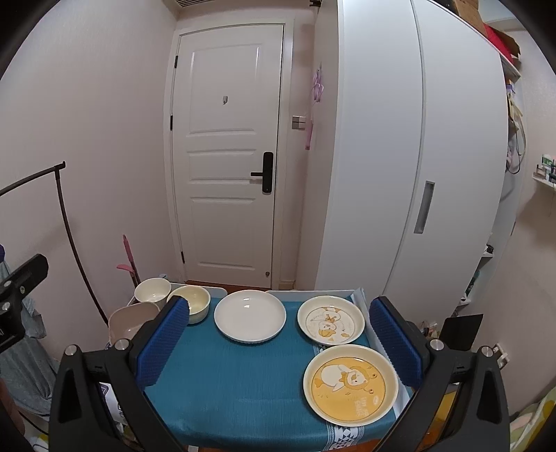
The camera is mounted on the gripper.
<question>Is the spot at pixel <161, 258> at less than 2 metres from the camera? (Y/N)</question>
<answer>Y</answer>
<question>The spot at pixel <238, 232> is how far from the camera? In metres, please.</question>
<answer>1.51 metres</answer>
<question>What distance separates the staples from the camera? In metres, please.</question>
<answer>I don't see the staples anywhere in the frame.</answer>
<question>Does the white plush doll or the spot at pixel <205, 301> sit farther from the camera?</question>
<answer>This photo doesn't show any white plush doll.</answer>
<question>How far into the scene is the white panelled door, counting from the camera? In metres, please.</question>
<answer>1.25 metres</answer>
